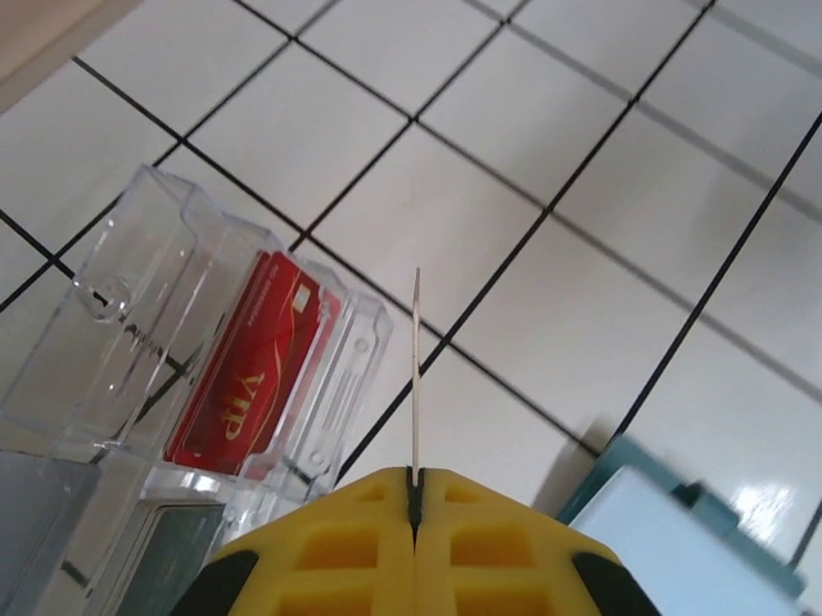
what's the side-to-side gap from the fingers to the red card seen at (x=229, y=422)
Reply in plain English.
I'd say 0.074 meters left.
Determine the axial distance between the fingertips and the red card seen at (x=229, y=422). Reply in plain English.
Something like 0.092 meters.
